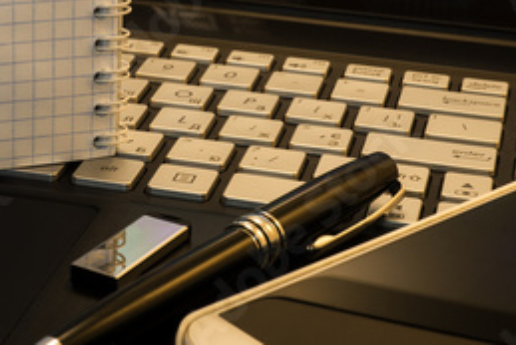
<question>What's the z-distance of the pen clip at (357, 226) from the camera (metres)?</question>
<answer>Approximately 0.434 m.</answer>
